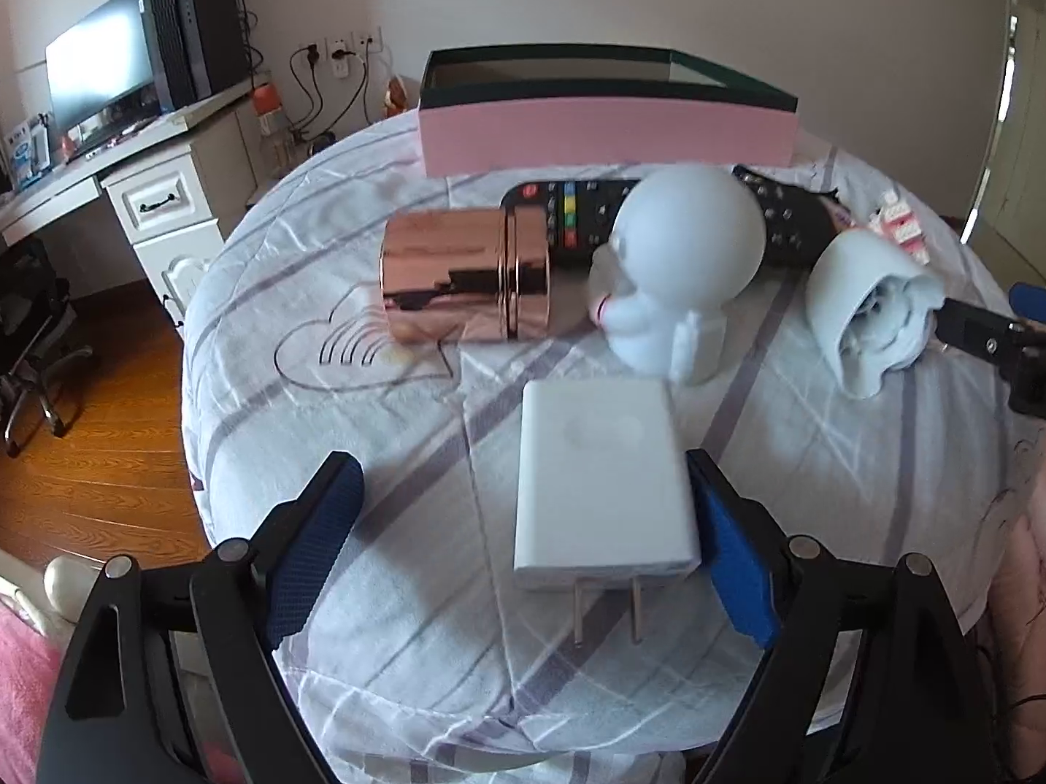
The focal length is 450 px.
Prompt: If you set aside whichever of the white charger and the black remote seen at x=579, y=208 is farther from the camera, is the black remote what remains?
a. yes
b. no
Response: b. no

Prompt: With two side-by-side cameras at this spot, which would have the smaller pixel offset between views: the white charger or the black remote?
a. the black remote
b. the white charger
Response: a. the black remote

